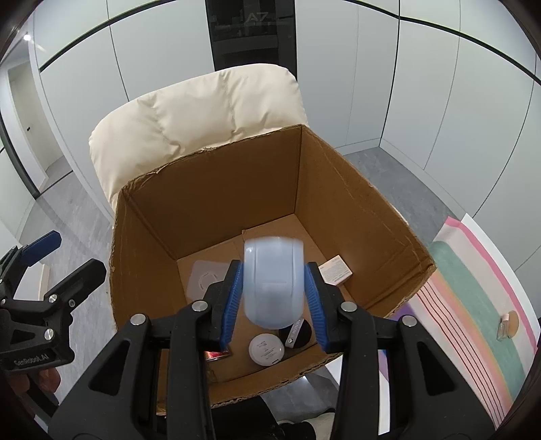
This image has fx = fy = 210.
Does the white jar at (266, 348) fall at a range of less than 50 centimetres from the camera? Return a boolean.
true

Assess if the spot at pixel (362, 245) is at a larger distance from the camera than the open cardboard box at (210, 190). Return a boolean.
false

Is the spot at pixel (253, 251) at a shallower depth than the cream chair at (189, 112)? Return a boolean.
true

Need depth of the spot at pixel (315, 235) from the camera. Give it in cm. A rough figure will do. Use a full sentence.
The estimated depth of the spot at pixel (315, 235) from the camera is 41 centimetres.

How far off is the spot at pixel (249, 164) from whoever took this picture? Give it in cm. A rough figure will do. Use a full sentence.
The spot at pixel (249, 164) lies at roughly 31 centimetres from the camera.

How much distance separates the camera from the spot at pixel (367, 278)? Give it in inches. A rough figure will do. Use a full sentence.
The z-distance from the camera to the spot at pixel (367, 278) is 11 inches.

